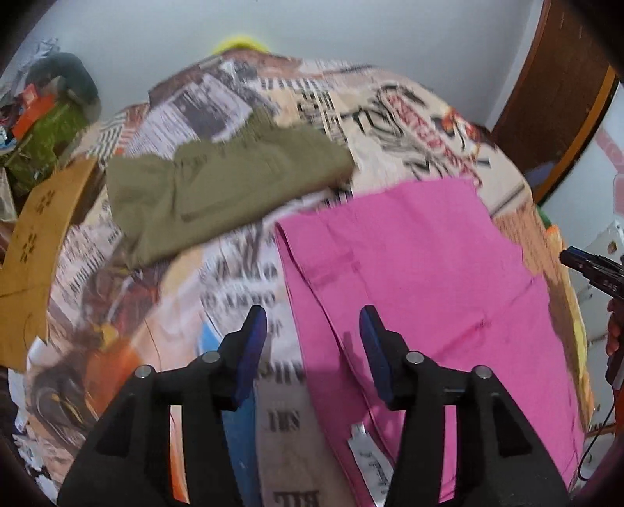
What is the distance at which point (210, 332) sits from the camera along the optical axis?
16.3cm

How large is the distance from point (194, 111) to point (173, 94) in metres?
0.10

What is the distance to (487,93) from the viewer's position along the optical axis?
129.7 cm

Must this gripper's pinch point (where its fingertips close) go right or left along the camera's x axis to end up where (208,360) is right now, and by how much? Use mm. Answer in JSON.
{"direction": "left", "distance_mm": 37}

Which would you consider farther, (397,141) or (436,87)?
(436,87)

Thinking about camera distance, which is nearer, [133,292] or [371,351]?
[371,351]

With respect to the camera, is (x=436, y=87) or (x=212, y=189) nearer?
(x=212, y=189)

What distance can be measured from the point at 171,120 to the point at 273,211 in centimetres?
34.1

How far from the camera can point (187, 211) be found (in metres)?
0.24

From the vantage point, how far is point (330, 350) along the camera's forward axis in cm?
15.4

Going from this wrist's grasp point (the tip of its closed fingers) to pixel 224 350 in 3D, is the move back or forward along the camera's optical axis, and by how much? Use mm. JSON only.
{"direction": "back", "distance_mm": 50}

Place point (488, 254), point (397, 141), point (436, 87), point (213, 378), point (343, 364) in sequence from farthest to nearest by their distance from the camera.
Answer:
point (436, 87) → point (397, 141) → point (488, 254) → point (343, 364) → point (213, 378)

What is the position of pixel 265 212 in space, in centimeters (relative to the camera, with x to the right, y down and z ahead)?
(-4.5, -3.6, 22.2)

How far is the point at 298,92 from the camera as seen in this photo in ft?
1.28

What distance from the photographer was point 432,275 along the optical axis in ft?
0.68

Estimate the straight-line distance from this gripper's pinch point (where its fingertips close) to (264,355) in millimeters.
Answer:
56

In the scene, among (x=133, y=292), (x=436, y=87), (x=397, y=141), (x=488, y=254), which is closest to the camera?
(x=133, y=292)

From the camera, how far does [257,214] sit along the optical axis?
220mm

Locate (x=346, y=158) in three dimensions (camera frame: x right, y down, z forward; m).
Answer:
(0.035, -0.096, 0.235)

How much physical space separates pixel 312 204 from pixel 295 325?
0.398 feet

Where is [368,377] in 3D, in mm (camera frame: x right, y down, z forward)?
(36, 83, 140)

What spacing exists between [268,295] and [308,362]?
6.9 cm

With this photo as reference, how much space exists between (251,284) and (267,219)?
0.06 m

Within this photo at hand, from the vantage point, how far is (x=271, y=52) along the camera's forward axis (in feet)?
3.04

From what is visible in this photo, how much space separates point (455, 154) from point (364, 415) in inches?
16.55

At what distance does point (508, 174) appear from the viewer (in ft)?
1.04

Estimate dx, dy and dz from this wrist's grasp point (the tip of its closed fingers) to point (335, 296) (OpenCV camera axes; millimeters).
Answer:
(18, 1, 51)
